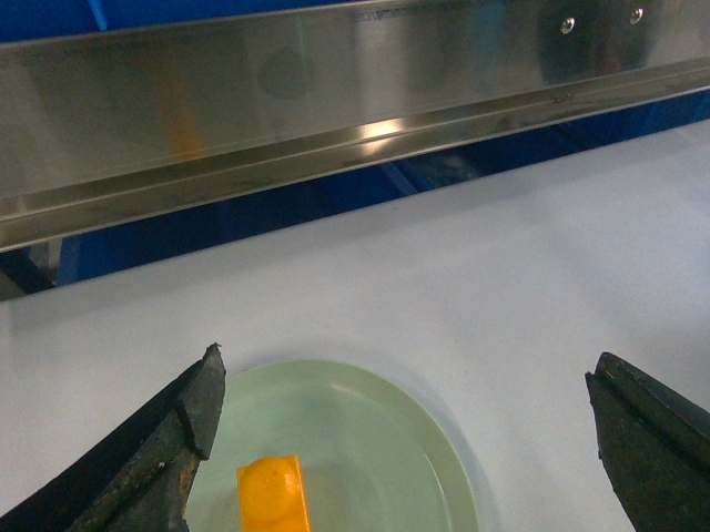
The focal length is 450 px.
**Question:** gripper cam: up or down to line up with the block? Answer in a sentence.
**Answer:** I'd say down.

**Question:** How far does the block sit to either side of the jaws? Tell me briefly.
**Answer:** 48 mm left, roughly.

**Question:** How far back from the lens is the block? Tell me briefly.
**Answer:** Roughly 191 mm from the viewpoint.

